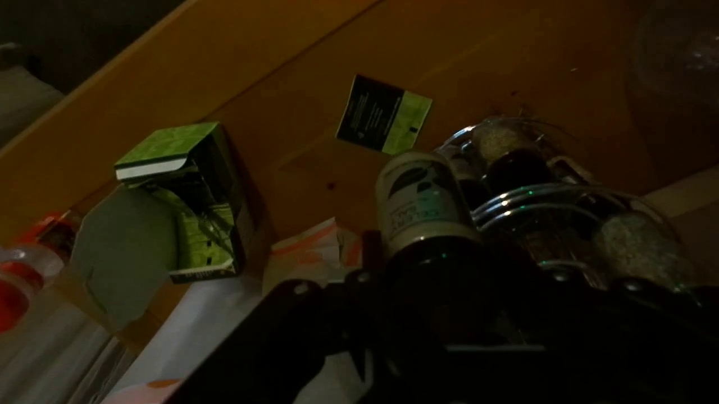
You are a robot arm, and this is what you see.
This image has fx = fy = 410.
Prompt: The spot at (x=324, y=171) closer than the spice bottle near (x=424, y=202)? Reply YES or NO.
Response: NO.

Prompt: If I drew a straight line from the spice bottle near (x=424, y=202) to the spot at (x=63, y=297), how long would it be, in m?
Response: 0.566

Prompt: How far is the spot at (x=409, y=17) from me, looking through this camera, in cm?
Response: 35.9

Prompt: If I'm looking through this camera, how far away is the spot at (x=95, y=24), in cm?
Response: 120.8

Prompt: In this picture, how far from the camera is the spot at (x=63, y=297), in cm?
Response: 53.8

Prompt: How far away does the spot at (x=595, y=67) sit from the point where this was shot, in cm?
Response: 37.5

